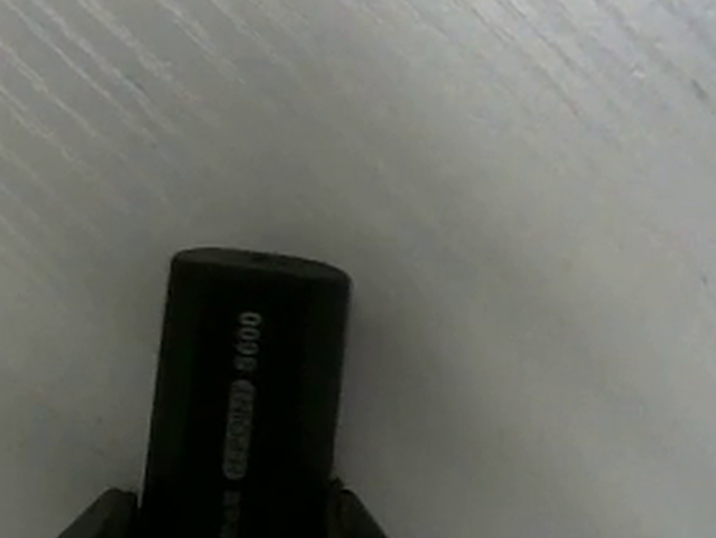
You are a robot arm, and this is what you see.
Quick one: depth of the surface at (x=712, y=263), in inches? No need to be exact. 5 in
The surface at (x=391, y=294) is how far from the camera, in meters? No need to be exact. 0.14 m
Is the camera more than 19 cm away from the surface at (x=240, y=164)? no
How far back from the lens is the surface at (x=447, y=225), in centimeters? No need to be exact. 14 cm
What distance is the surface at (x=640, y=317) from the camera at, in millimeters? 141 mm
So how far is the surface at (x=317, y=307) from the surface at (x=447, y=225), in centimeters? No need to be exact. 2 cm
